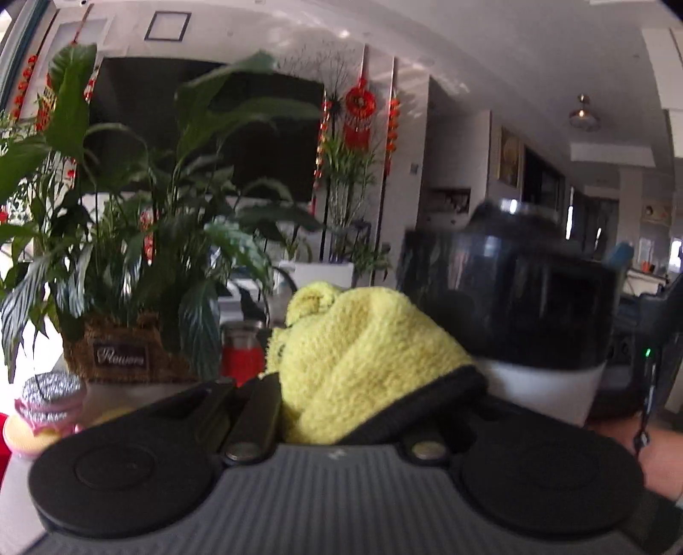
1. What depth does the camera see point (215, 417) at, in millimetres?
73 millimetres
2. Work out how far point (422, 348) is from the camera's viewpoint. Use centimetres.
8.2 centimetres
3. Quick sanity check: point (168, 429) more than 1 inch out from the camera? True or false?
true
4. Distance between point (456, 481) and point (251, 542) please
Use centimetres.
3.9 centimetres
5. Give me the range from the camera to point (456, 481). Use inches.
2.0 inches
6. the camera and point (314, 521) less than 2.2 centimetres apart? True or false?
false
